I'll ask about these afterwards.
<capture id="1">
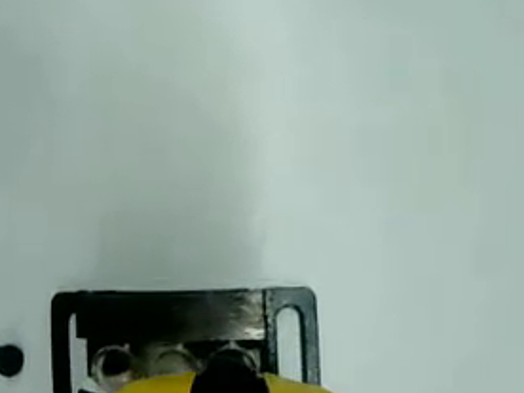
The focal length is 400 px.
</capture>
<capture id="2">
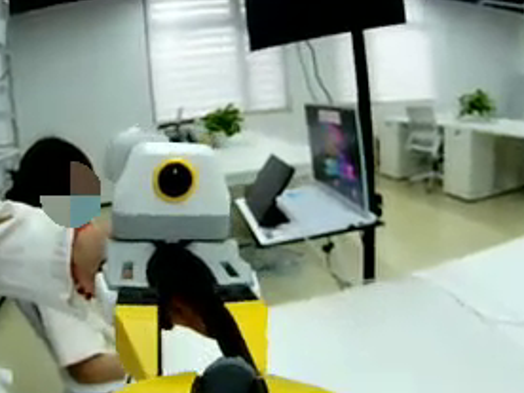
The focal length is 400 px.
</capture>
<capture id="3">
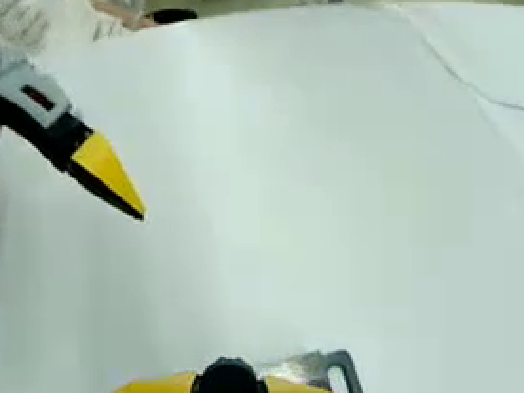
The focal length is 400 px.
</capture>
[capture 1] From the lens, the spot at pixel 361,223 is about 8.5 inches away.
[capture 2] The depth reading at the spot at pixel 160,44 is 160.3 inches.
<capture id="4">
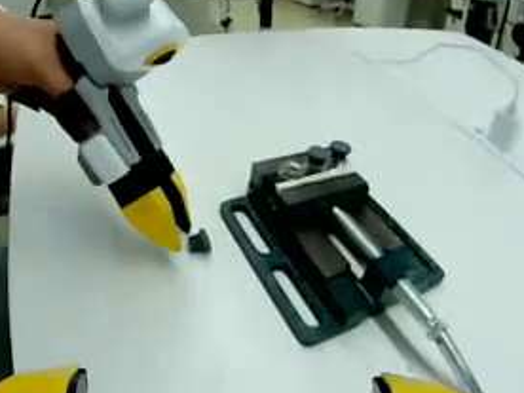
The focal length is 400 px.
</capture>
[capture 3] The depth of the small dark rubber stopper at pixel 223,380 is 4.7 inches.
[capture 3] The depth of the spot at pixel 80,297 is 11.9 inches.
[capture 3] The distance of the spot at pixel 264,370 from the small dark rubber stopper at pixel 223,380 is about 5.0 inches.
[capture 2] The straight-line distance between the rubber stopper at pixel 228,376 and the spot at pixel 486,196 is 172.9 inches.
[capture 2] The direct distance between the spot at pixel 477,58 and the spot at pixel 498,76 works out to 18.9 inches.
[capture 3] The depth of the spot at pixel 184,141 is 16.1 inches.
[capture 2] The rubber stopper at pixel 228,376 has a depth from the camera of 4.6 inches.
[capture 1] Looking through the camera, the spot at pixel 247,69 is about 9.4 inches away.
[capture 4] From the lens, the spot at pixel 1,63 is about 8.1 inches away.
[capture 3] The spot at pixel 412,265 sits 12.9 inches from the camera.
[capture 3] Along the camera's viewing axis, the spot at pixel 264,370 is 9.2 inches out.
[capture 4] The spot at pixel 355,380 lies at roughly 9.1 inches from the camera.
